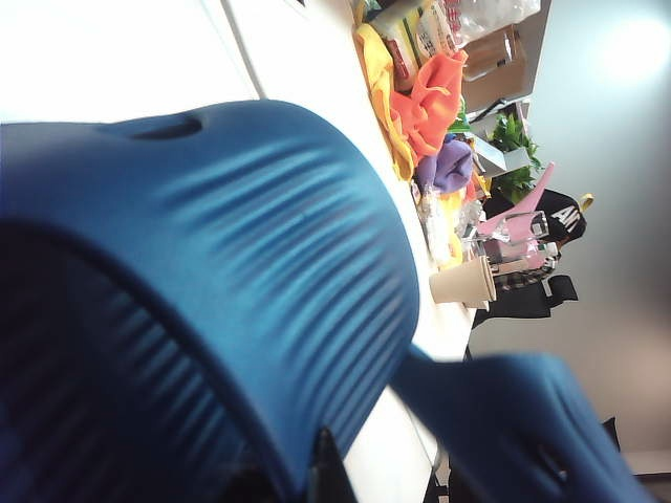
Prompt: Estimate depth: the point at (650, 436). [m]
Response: around 3.85 metres

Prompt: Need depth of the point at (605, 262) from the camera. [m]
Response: around 3.67 metres

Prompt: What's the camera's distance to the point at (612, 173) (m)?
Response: around 3.50 metres

